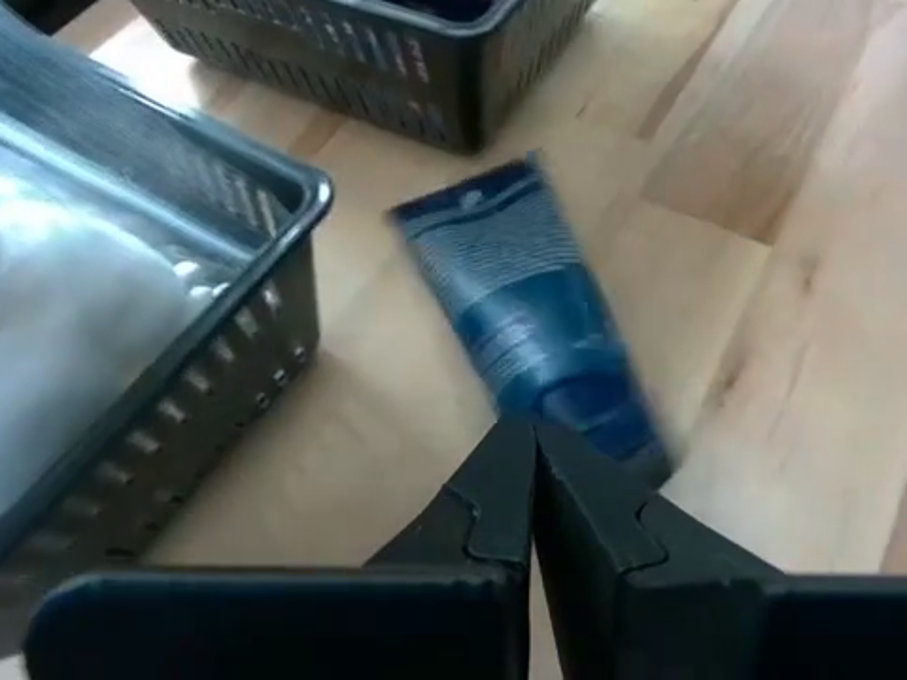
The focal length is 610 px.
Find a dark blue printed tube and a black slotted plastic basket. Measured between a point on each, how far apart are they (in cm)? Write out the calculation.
Dark blue printed tube: pixel (494, 248), depth: about 14.9 cm
Black slotted plastic basket: pixel (422, 74), depth: about 15.5 cm
Difference across the image: about 4.9 cm
Depth difference = 15.5 - 14.9 = 0.6 cm
Straight-line distance = sqrt(difference across the image^2 + depth difference^2) = sqrt(4.9^2 + 0.6^2) = 4.9 cm
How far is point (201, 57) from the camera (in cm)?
21.7
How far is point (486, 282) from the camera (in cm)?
14.2
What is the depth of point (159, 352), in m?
0.11
